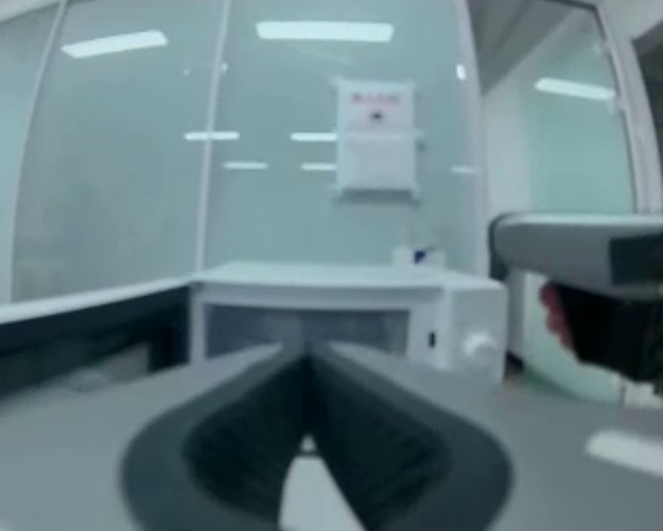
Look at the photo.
Q: Estimate depth: pixel column 281, row 283. No need to be exact. Say it as you would aloud.
A: Forty-one centimetres
Q: which is deeper pixel column 448, row 129 or pixel column 557, row 43
A: Pixel column 557, row 43
Q: How far do you reckon pixel column 281, row 283 is from pixel column 557, row 43? No need to be exact. Say it as you would aloud.
A: Two hundred twelve centimetres
